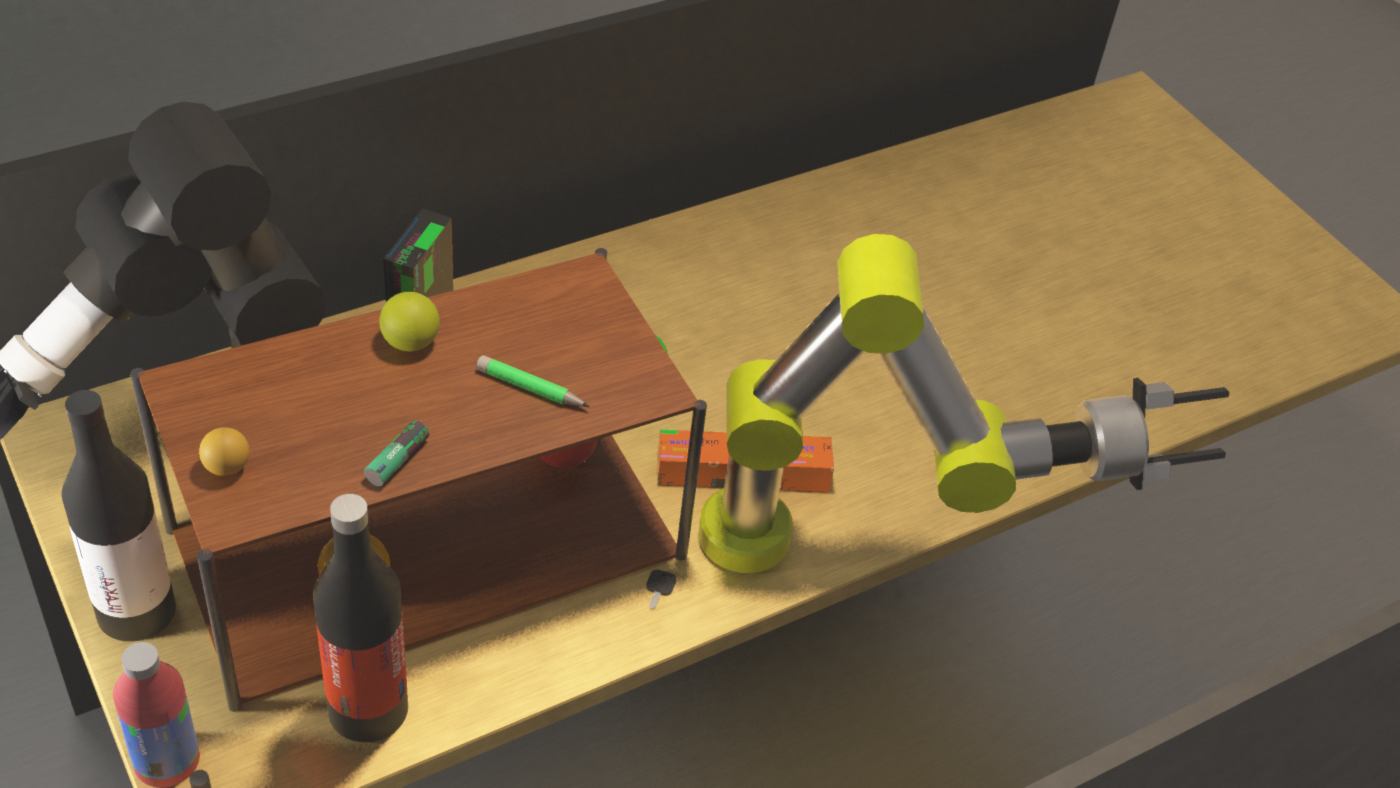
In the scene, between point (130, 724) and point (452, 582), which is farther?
point (452, 582)

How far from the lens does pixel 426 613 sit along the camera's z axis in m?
1.712

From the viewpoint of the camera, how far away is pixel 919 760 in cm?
247.0

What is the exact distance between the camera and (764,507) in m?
1.743

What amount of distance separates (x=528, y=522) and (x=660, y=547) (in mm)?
142

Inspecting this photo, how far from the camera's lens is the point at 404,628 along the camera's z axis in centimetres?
169.8

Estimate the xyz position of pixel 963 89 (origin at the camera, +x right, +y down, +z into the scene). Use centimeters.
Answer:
(37.8, -43.7, 245.3)

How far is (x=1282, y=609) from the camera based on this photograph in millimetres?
2720

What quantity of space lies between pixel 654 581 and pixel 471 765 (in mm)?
765

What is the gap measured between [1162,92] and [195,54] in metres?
1.988

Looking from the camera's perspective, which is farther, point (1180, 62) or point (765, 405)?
point (1180, 62)

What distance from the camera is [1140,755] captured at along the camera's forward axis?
1513 millimetres

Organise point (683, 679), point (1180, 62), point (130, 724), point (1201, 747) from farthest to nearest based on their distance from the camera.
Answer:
point (1180, 62), point (683, 679), point (1201, 747), point (130, 724)

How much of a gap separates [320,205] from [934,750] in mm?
1183

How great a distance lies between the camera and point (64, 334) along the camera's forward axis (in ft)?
5.392

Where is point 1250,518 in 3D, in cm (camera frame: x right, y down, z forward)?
(91.8, 20.8, 284.8)

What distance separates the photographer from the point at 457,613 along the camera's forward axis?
171.5cm
